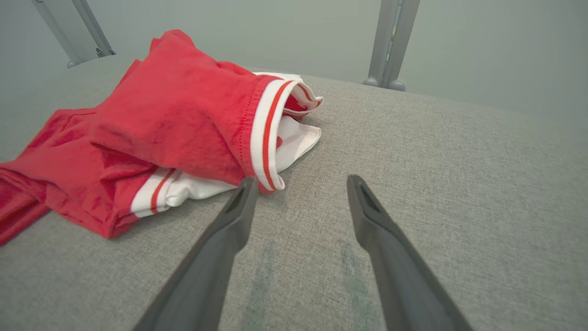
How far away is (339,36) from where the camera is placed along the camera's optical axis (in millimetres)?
541

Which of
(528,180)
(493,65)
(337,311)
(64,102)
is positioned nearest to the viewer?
(337,311)

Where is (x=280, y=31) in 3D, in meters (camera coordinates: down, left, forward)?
(-0.346, 0.033, 0.585)

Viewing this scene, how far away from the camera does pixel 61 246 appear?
151 mm

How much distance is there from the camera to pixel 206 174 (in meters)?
0.151

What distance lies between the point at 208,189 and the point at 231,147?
0.044 m

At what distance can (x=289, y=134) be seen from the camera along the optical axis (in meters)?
0.198

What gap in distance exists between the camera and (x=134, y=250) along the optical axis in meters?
0.145

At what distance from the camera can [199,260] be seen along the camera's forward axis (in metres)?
0.065

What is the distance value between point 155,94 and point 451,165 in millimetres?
232

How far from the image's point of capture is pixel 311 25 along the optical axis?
21.53 inches

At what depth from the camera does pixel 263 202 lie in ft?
0.540

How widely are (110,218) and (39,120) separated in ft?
0.823

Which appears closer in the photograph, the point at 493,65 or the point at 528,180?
the point at 528,180

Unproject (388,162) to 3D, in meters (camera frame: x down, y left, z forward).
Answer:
(-0.001, -0.080, 0.190)

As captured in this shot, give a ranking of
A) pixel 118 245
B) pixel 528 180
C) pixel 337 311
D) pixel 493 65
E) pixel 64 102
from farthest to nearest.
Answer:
1. pixel 493 65
2. pixel 64 102
3. pixel 528 180
4. pixel 118 245
5. pixel 337 311

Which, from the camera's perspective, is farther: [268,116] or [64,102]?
[64,102]

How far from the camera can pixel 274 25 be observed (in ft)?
1.895

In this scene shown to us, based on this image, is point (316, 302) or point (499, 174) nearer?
point (316, 302)

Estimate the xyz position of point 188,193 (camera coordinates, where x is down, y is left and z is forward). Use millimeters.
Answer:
(20, 72, 157)

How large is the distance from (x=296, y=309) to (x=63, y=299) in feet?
0.463

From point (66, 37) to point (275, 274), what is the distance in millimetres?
1107

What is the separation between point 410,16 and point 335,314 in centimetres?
57.6
